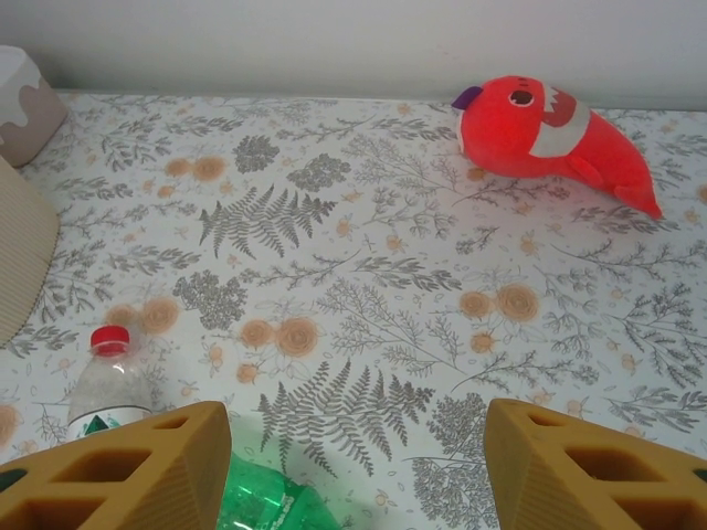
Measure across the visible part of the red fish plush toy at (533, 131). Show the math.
True size ≈ 19.1 cm
Endpoints: (463, 112), (646, 162)
Apparent size = √((646 − 463)² + (162 − 112)²) = 190 px
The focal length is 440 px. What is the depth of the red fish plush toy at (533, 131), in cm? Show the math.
Depth = focal length × true size / apparent size = 440 × 19.1 / 190 = 44.2 cm
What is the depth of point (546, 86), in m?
0.435
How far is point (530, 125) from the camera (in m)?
0.413
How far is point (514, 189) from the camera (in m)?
0.486
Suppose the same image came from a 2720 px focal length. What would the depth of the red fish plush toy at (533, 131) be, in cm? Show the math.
Depth = focal length × true size / apparent size = 2720 × 19.1 / 190 = 273.4 cm
